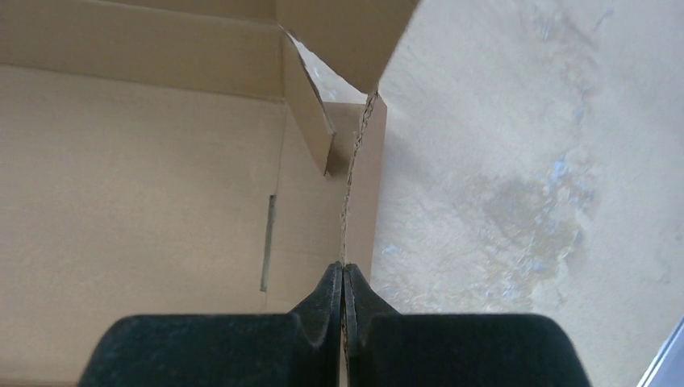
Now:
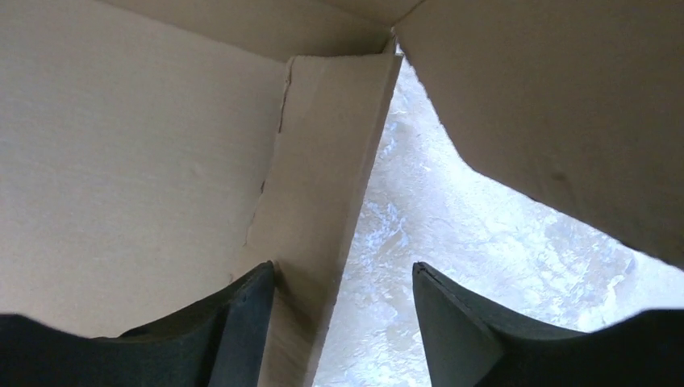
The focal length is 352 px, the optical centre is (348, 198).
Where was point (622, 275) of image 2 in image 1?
[571, 246]
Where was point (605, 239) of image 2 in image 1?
[547, 211]
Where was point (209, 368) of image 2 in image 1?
on the gripper
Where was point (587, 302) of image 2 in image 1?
[538, 275]
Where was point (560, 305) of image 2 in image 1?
[509, 279]
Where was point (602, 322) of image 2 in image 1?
[558, 294]
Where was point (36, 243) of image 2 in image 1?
[16, 236]
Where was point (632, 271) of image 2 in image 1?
[582, 242]
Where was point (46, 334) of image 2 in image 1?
on the gripper
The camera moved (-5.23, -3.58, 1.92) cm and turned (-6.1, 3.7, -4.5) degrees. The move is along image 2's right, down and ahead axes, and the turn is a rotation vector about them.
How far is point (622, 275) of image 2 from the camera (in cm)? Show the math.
In image 1: (571, 246)
Lens distortion: small
Without the rotation = (571, 246) rotated by (6.1, -3.7, 4.5) degrees = (535, 223)
Shift in x = 535 − 622 = -87 px
Pixels from centre = 535 − 348 = 187 px
Depth = (focal length × move right − pixels from centre × move ahead) ÷ shift = (352 × (-5.23) − 187 × 1.92) ÷ (-87) = (-1840.96 − 359.04) ÷ (-87) = -2200 ÷ (-87) = 25.3 cm
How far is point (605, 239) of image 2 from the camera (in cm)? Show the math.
In image 1: (547, 211)
Lens distortion: small
Without the rotation = (547, 211) rotated by (6.1, -3.7, 4.5) degrees = (518, 188)
Shift in x = 518 − 605 = -87 px
Pixels from centre = 518 − 348 = 170 px
Depth = (focal length × move right − pixels from centre × move ahead) ÷ shift = (352 × (-5.23) − 170 × 1.92) ÷ (-87) = (-1840.96 − 326.4) ÷ (-87) = -2167.36 ÷ (-87) = 24.9 cm
